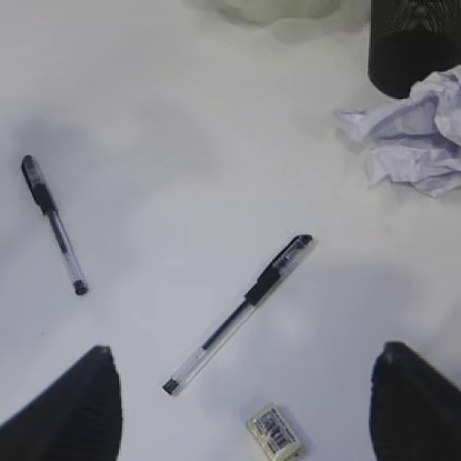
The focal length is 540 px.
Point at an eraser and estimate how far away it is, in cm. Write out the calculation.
Location: (273, 434)
Edge pixels: (260, 446), (293, 424)
Size in the image = √((293 − 260)² + (446 − 424)²) = 40 px
Actual size ≈ 2.4 cm
Depth = focal length × actual size / size in the image = 540 × 2.4 / 40 = 32.4 cm
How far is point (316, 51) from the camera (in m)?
0.51
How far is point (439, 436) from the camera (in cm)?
8.4
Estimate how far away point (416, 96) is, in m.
0.38
